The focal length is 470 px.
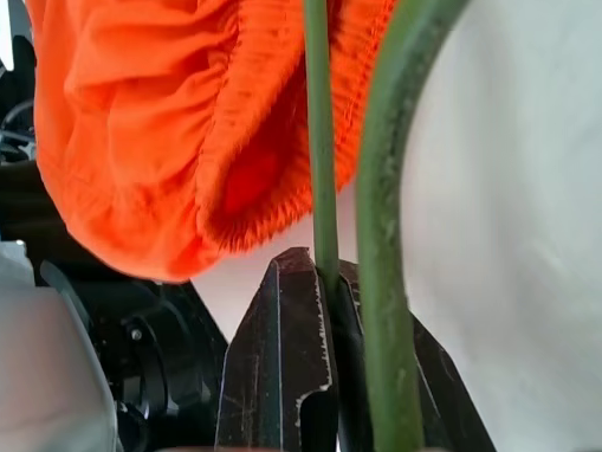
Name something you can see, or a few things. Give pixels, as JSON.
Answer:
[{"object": "wire", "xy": [318, 133]}]

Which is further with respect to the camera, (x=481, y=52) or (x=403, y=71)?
(x=481, y=52)

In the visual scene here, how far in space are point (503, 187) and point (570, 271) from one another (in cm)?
2.4

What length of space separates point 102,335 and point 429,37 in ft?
1.043

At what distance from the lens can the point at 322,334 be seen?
6.4cm

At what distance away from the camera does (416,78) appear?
0.073 metres

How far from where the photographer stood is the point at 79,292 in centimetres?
35.3

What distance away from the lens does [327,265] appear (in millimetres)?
82

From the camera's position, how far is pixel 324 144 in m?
0.085

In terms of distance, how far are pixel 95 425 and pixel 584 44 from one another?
0.294 m

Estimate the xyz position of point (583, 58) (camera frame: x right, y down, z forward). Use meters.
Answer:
(0.060, -0.036, 0.103)

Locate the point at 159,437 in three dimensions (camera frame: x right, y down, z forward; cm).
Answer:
(-10.6, 15.8, 34.5)

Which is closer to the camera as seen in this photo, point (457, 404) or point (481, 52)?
point (457, 404)

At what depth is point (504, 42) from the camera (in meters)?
0.113

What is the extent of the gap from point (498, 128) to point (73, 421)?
0.888ft

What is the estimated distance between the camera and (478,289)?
11.9 centimetres

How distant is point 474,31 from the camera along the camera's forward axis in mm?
117

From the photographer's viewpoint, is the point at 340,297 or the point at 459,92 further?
the point at 459,92
